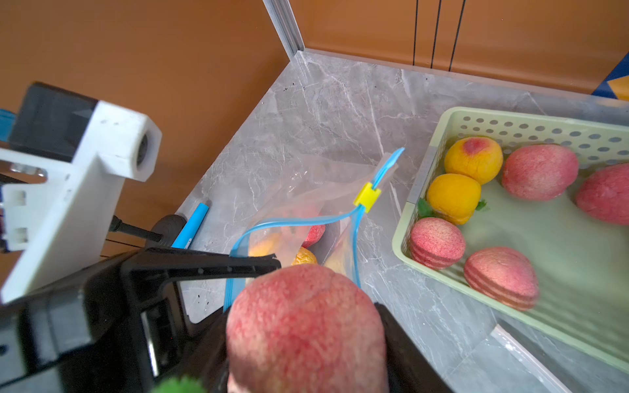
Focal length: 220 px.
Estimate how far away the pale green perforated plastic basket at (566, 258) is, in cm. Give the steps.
Real size ≈ 21.4 cm
Edges: (509, 315), (531, 114)
Apparent size = √((531 - 509)² + (315 - 114)²) = 202 px
Distance from the camera = focal length · real size / apparent size = 220 · 21.4 / 202 = 23.3 cm
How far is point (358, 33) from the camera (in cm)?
50.1
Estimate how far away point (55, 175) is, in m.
0.094
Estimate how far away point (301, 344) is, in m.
0.060
